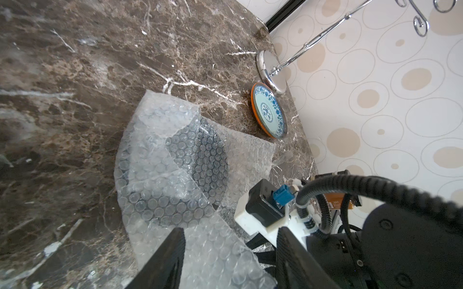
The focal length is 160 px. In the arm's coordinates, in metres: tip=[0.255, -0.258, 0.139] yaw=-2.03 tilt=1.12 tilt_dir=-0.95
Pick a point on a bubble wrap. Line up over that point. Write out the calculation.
Bubble wrap: at (188, 165)
Spot straight below the gripper: (150, 232)
Offset right in the image ≈ 0.038 m
Offset up in the image ≈ 0.079 m
Image right, in the arm's axes = (cos(yaw), sin(yaw)) = (cos(-2.03), sin(-2.03)) = (-0.443, -0.896)
Image up, in the arm's axes = (-sin(yaw), cos(yaw)) = (0.896, -0.443)
Move = offset right × image right + offset up × image up = 0.038 × (-0.443, -0.896) + 0.079 × (0.896, -0.443) = (0.054, -0.069) m
New position = tip + move = (0.255, -0.258) + (0.054, -0.069) = (0.309, -0.327) m
Length of the move = √(0.054² + (-0.069)²) = 0.088 m
Lined up already (within 0.02 m)? 0.088 ≥ 0.02, so no
